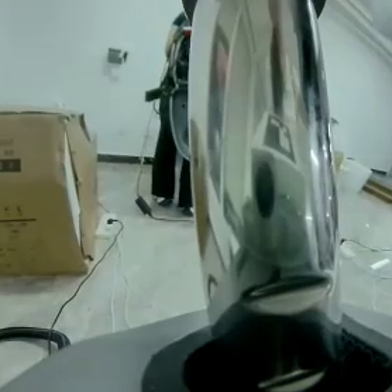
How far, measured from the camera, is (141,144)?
2300 mm

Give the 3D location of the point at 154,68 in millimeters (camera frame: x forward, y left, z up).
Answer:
(1991, 466, 1201)

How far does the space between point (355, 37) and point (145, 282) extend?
12.546ft

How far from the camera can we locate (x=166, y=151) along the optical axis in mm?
1522

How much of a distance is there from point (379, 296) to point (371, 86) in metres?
3.503

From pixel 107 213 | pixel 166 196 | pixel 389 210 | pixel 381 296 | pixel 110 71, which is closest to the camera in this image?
pixel 381 296

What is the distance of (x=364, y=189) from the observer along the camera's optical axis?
2877 mm

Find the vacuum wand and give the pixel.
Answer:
(260,150)

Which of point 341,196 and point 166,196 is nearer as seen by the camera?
point 166,196

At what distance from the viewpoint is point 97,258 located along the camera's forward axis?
107.6cm

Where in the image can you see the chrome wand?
(260,120)

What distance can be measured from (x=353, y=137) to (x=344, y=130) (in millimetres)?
293

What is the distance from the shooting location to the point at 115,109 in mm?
2084

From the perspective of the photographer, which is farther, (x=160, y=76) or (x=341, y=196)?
(x=341, y=196)

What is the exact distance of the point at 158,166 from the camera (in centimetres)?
158.2

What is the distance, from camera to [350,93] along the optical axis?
249.3 centimetres

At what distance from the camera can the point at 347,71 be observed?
91.23 inches

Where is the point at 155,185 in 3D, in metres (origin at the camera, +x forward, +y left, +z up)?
(1.646, 0.294, 0.076)

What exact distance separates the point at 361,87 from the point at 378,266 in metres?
3.003
